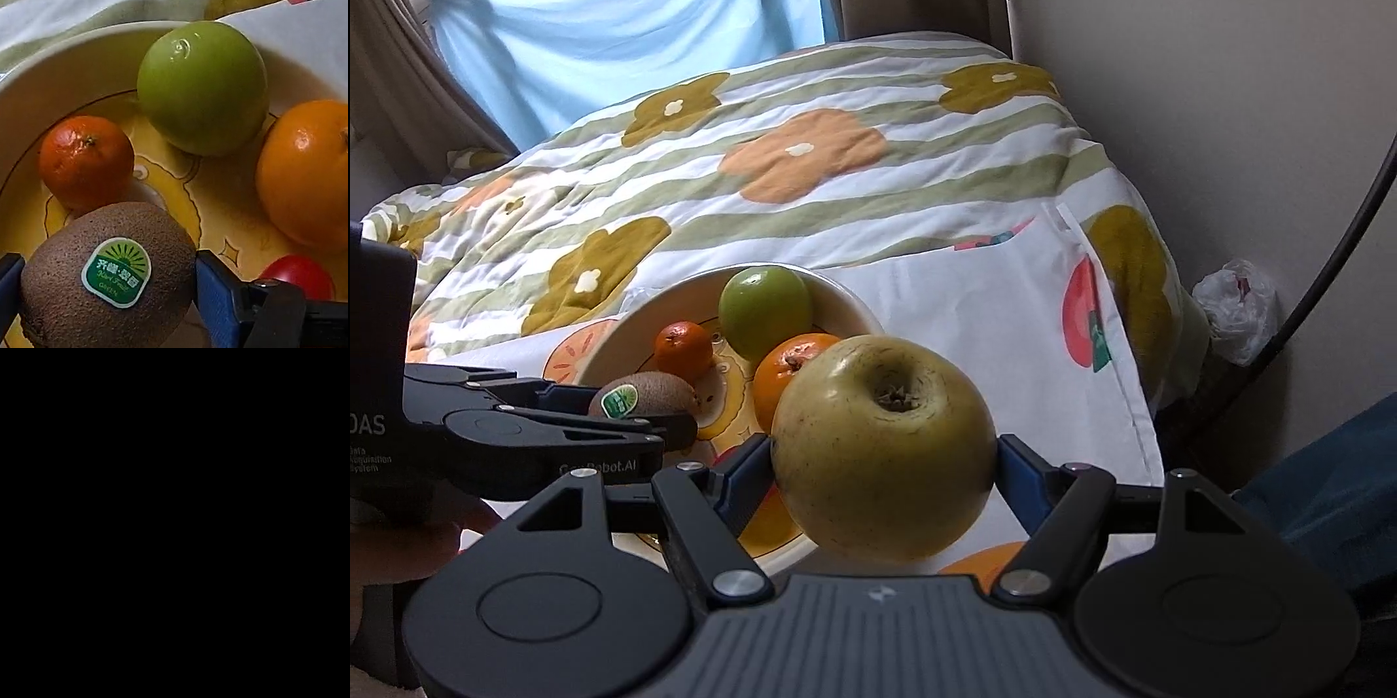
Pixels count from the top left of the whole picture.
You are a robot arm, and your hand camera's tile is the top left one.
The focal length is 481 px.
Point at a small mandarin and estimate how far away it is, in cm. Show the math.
Location: (87, 162)
Edge pixels: (41, 179), (132, 145)
Span in the image = sqrt((132 - 41)**2 + (179 - 145)**2) = 97 px
Real span ~ 3.6 cm
Depth = focal length * real span / span in the image = 481 * 3.6 / 97 = 17.9 cm
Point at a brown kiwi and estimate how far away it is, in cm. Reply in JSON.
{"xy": [108, 291], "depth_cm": 12.4}
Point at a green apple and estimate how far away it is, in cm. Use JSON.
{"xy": [202, 88], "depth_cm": 17.8}
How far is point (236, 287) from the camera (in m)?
0.11
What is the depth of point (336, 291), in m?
0.17
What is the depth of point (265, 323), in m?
0.09
